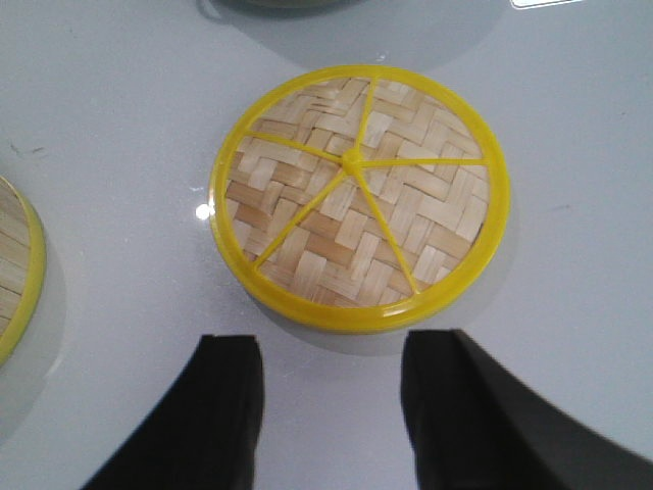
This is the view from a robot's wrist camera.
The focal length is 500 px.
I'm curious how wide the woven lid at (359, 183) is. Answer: 21.9 cm
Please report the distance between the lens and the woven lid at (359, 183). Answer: 35.3 cm
